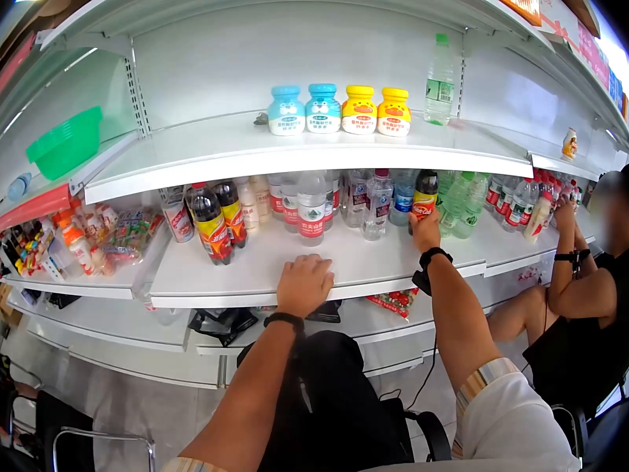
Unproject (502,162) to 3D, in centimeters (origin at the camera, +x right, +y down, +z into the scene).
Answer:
(36.5, -13.9, 34.5)

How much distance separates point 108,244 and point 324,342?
2.087 feet

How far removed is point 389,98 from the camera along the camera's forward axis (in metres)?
0.329

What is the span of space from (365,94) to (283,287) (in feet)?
1.273

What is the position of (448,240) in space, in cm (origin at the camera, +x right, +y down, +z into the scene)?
(39.6, 1.5, 63.8)

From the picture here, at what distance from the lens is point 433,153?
343 millimetres

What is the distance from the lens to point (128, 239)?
1.690 feet

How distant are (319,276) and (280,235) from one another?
187 millimetres

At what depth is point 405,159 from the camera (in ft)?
1.124

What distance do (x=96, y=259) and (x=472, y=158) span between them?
0.877 m

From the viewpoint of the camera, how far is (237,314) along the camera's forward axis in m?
0.780

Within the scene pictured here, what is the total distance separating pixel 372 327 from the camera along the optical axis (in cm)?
74.1

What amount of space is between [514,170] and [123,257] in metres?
0.956

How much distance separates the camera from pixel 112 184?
34.1cm

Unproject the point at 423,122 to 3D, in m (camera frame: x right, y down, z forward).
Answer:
(0.262, -0.267, 0.486)

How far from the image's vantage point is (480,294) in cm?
85.2

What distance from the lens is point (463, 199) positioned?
0.558 m
